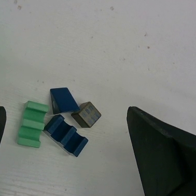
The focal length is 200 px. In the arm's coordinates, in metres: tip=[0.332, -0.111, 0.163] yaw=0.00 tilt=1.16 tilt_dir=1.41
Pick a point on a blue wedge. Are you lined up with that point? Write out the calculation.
Blue wedge: pixel (64, 100)
Where the gripper would land, going straight down: (30, 133)
Gap right in the image ≈ 0.044 m
Gap up in the image ≈ 0.049 m
Image right, in the arm's axes = (cos(yaw), sin(yaw)) = (cos(0.00), sin(0.00)) = (1.000, 0.000)
Image up, in the arm's axes = (-sin(yaw), cos(yaw)) = (0.000, 1.000)
Move = gap right · image right + gap up · image up = 0.044 · (1.000, 0.000) + 0.049 · (0.000, 1.000) = (0.044, 0.049) m
Goal = tip + move = (0.332, -0.111) + (0.044, 0.049) = (0.376, -0.062) m
Length of the move = √(0.044² + 0.049²) = 0.066 m
Lined up (within 0.02 m)? 0.066 ≥ 0.02, so no
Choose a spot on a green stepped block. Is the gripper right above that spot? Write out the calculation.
Green stepped block: pixel (31, 124)
Where the gripper would land, going straight down: (30, 133)
Gap right in the image ≈ -0.001 m
Gap up in the image ≈ 0.011 m
Image right, in the arm's axes = (cos(yaw), sin(yaw)) = (cos(0.00), sin(0.00)) = (1.000, 0.000)
Image up, in the arm's axes = (-sin(yaw), cos(yaw)) = (0.000, 1.000)
Move = gap right · image right + gap up · image up = -0.001 · (1.000, 0.000) + 0.011 · (0.000, 1.000) = (-0.001, 0.011) m
Goal = tip + move = (0.332, -0.111) + (-0.001, 0.011) = (0.331, -0.100) m
Length of the move = √((-0.001)² + 0.011²) = 0.011 m
Lined up (within 0.02 m)? 0.011 < 0.02, so yes
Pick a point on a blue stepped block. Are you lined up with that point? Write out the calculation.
Blue stepped block: pixel (66, 135)
Where the gripper would land, going straight down: (30, 133)
Gap right in the image ≈ 0.048 m
Gap up in the image ≈ -0.002 m
Image right, in the arm's axes = (cos(yaw), sin(yaw)) = (cos(0.00), sin(0.00)) = (1.000, 0.000)
Image up, in the arm's axes = (-sin(yaw), cos(yaw)) = (0.000, 1.000)
Move = gap right · image right + gap up · image up = 0.048 · (1.000, 0.000) + (-0.002) · (0.000, 1.000) = (0.048, -0.002) m
Goal = tip + move = (0.332, -0.111) + (0.048, -0.002) = (0.380, -0.113) m
Length of the move = √(0.048² + (-0.002)²) = 0.048 m
Lined up (within 0.02 m)? 0.048 ≥ 0.02, so no
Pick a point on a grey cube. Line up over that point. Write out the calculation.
Grey cube: pixel (86, 114)
Where the gripper would land, going straight down: (30, 133)
Gap right in the image ≈ 0.080 m
Gap up in the image ≈ 0.029 m
Image right, in the arm's axes = (cos(yaw), sin(yaw)) = (cos(0.00), sin(0.00)) = (1.000, 0.000)
Image up, in the arm's axes = (-sin(yaw), cos(yaw)) = (0.000, 1.000)
Move = gap right · image right + gap up · image up = 0.080 · (1.000, 0.000) + 0.029 · (0.000, 1.000) = (0.080, 0.029) m
Goal = tip + move = (0.332, -0.111) + (0.080, 0.029) = (0.412, -0.082) m
Length of the move = √(0.080² + 0.029²) = 0.085 m
Lined up before the move (within 0.02 m)? 0.085 ≥ 0.02, so no
